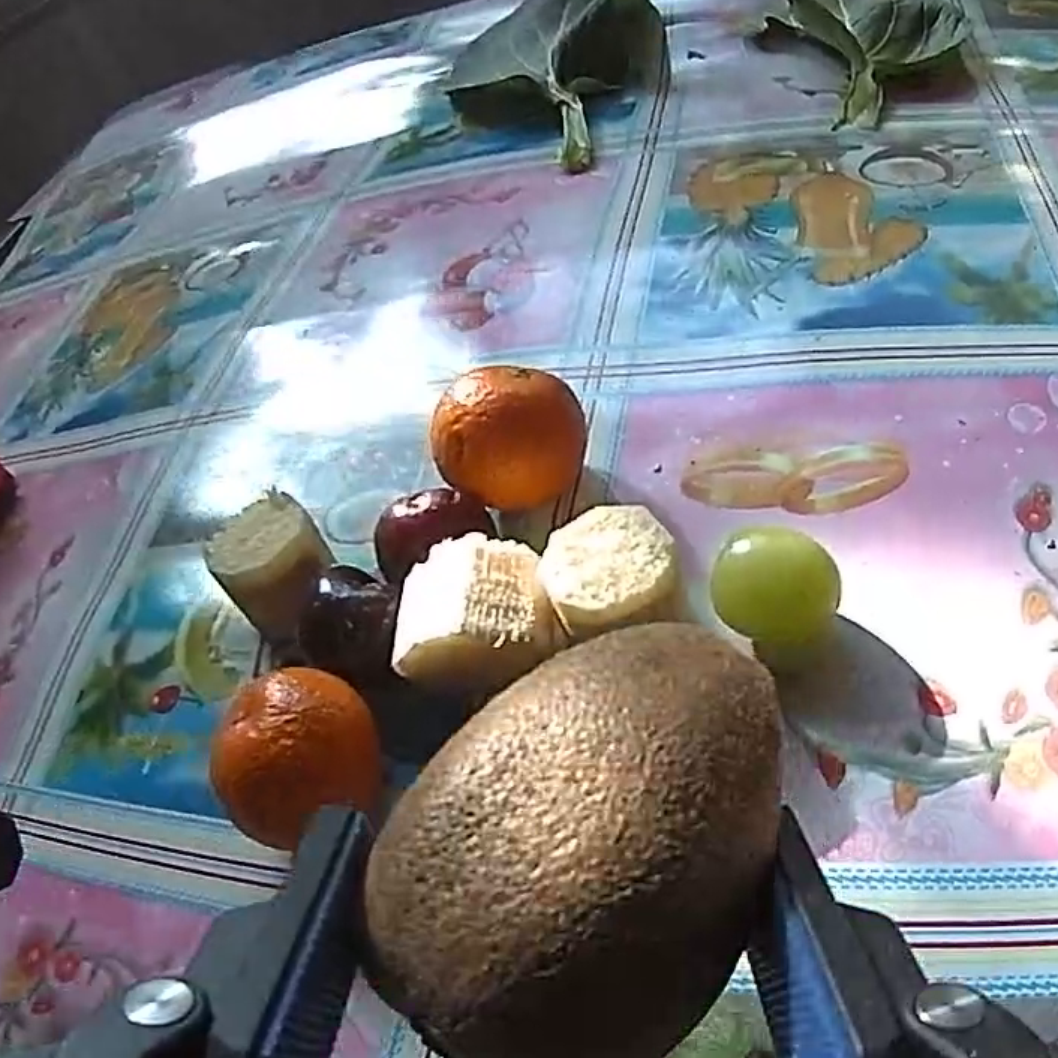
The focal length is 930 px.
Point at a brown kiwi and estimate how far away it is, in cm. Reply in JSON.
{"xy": [583, 850], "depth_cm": 9.2}
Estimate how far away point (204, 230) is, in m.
0.41
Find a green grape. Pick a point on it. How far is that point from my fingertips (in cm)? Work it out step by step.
Where the fingertips would meet: pixel (556, 854), depth: about 12.9 cm
Green grape: pixel (774, 583), depth: about 17.3 cm
Ahead = object depth - fingertip depth = 17.3 - 12.9 = 4.4 cm
Right of the fingertips: about 4.2 cm
Down from the fingertips: about -4.0 cm
Straight-line distance = sqrt(ahead^2 + right^2 + down^2) = sqrt(4.4^2 + 4.2^2 + (-4.0)^2) = 7.3 cm
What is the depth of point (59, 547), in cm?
28.3
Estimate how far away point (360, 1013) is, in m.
0.16
